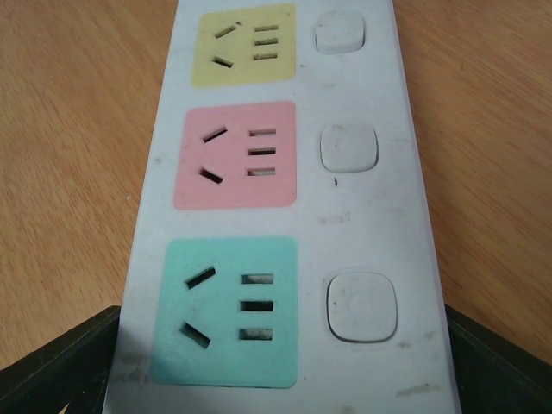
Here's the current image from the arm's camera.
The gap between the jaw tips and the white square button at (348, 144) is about 54 millimetres.
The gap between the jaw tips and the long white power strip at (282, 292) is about 22 millimetres.
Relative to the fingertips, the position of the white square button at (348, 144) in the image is higher.
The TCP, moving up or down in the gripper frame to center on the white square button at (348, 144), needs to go 47 millimetres up.
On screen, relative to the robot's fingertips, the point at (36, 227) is higher.
